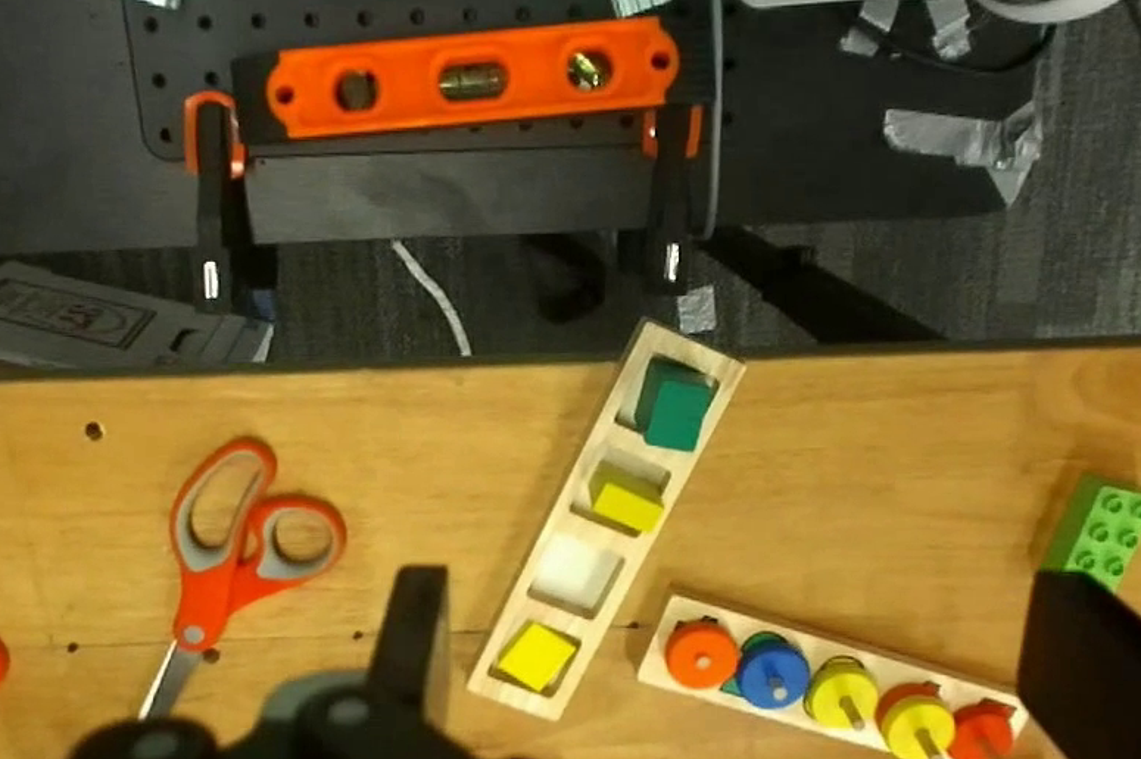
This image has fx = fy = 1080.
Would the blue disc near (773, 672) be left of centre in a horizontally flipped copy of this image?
Yes
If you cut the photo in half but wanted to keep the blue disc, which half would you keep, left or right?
Right
